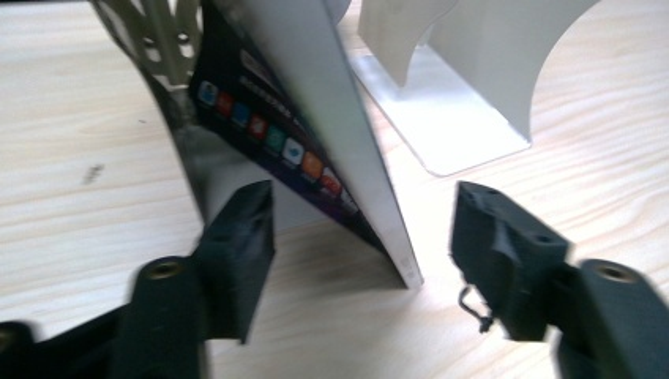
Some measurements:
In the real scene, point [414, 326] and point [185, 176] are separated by 0.147m, point to point.
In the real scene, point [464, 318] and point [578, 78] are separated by 0.269m, point to point.
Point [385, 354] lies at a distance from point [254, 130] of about 0.138m.
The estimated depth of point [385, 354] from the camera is 0.151m.
